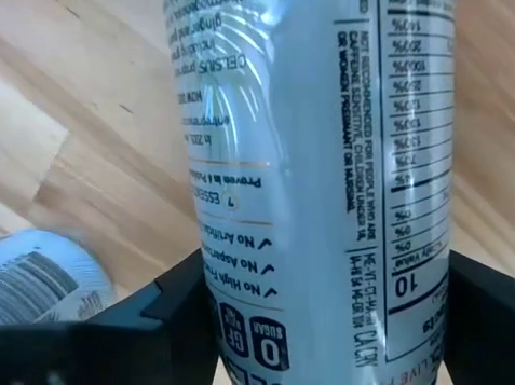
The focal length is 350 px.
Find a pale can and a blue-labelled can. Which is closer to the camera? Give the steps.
Pale can: pixel (323, 159), depth ≈ 5.7 cm
Blue-labelled can: pixel (11, 283), depth ≈ 10.4 cm
Comparison: 5.7 < 10.4
Answer: pale can
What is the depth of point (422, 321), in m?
0.07
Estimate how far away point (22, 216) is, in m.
0.14
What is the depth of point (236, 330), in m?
0.07
